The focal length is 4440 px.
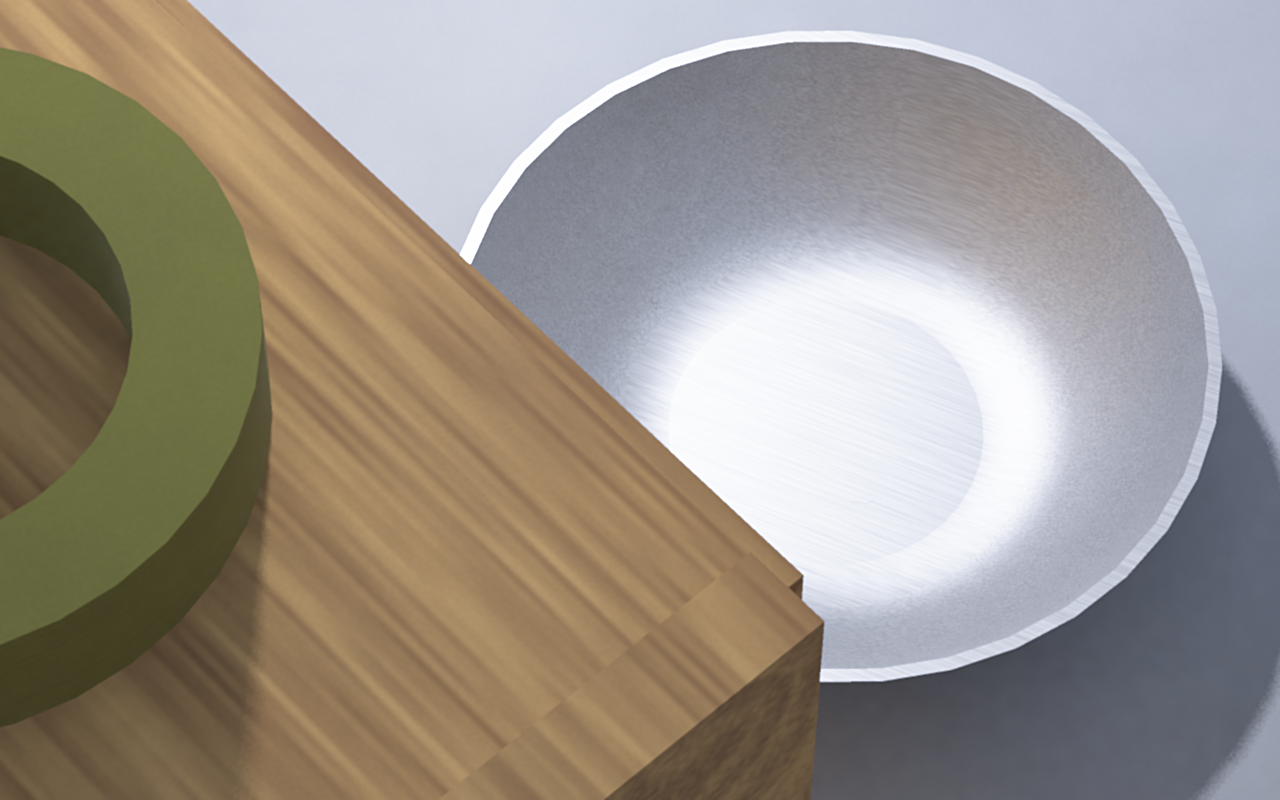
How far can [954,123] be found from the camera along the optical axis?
3.398 ft

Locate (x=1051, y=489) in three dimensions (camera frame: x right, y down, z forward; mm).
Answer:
(93, 20, 1005)

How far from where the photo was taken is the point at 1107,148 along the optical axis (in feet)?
3.333

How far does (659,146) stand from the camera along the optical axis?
103.4 cm

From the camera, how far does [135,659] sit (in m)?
0.680

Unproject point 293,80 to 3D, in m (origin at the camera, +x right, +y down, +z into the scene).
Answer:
(-0.084, -0.077, 1.076)

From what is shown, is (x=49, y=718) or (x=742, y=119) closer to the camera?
(x=49, y=718)

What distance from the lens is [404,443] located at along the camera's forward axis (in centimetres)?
70.2

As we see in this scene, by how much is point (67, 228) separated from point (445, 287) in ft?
0.201

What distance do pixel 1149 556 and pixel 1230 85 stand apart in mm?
135

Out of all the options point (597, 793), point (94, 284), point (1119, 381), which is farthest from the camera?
point (1119, 381)

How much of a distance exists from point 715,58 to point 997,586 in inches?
5.60

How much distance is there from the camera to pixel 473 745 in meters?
0.673

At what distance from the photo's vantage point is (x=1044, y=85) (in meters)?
1.076

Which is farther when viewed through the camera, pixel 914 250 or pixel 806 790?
pixel 914 250

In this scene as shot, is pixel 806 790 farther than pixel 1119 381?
No

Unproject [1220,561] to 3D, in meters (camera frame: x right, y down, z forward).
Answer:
(0.131, 0.037, 1.005)

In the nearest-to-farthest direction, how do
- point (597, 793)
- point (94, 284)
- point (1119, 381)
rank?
point (597, 793), point (94, 284), point (1119, 381)

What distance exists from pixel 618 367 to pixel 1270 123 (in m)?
0.174

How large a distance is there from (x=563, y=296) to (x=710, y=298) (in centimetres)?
3.7

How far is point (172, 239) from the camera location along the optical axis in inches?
27.29

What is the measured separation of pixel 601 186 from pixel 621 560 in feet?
1.137

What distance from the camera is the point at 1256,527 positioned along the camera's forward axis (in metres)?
1.010
